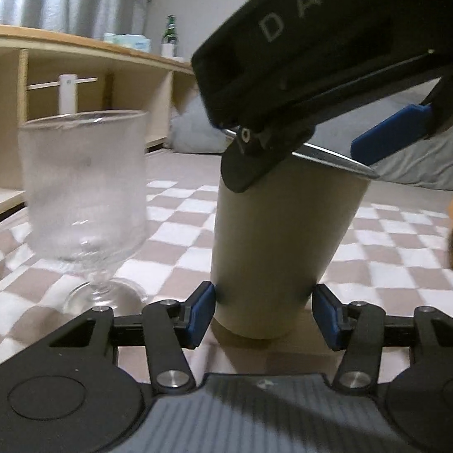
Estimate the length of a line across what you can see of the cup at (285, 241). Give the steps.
Physical span ~ 5.3 cm
Edge pixels: (217, 206), (328, 264)
Apparent span = sqrt((328 - 217)**2 + (264 - 206)**2) = 125 px
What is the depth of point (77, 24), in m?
0.784
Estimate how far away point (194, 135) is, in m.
0.945
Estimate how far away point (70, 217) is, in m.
0.126
